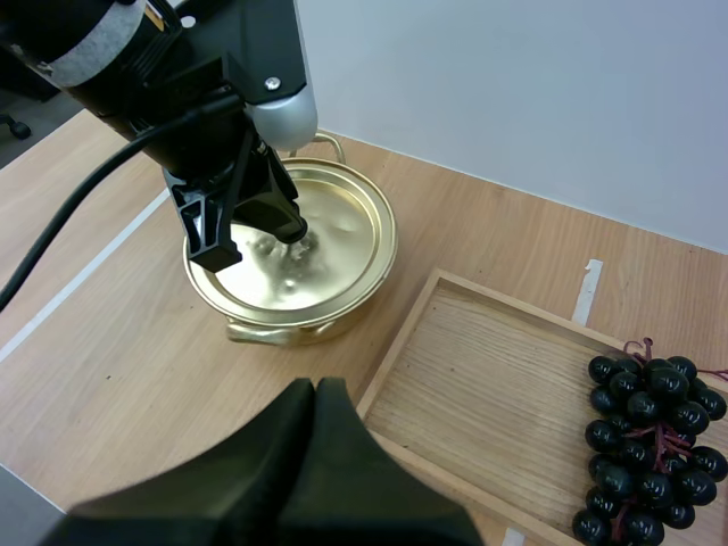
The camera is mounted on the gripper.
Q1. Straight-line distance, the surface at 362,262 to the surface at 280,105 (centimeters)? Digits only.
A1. 17.4

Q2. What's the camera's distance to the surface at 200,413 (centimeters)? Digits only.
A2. 35.3

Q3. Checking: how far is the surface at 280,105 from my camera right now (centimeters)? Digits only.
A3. 18.3

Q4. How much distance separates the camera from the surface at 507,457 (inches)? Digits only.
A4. 12.4

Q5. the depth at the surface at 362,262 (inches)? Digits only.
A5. 13.5

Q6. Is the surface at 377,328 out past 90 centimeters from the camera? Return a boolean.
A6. False

